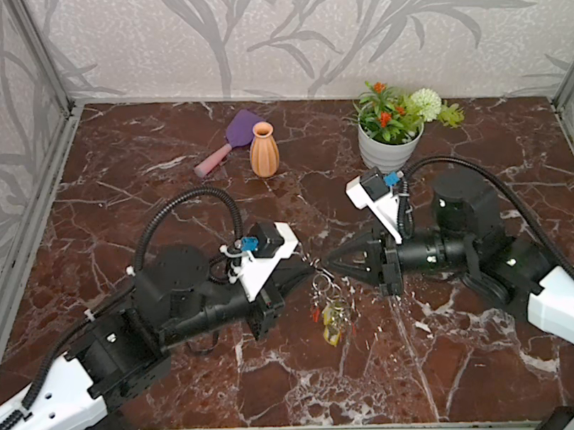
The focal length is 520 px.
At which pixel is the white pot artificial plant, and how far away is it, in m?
(389, 124), 0.989 m
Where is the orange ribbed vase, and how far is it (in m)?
(265, 156), 1.034 m
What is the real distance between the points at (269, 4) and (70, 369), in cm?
78.2
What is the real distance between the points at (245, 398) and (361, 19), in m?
0.76
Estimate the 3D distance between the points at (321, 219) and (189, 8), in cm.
50.9
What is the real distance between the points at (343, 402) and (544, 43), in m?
0.86
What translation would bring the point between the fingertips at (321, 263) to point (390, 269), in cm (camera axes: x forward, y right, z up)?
-5.9, 7.9, 0.6
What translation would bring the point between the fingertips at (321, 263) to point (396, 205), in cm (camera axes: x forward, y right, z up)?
-3.9, 9.1, 8.0
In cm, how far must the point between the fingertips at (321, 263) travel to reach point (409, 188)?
15.1
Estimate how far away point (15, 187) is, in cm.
107.6
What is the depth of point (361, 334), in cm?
88.4
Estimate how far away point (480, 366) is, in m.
0.85
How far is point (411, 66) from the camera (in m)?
1.21
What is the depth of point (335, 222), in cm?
101.9
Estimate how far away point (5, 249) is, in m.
1.03
